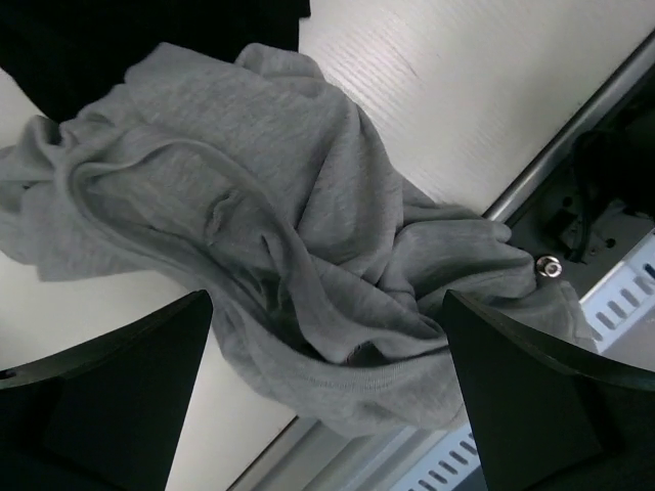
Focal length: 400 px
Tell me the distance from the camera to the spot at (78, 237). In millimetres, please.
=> 186mm.
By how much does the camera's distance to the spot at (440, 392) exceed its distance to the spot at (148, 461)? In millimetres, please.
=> 105mm.
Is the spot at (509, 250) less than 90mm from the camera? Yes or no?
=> No.
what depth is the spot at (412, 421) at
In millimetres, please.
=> 209mm.
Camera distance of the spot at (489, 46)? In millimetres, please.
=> 225mm.
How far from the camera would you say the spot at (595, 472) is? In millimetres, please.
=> 68mm.
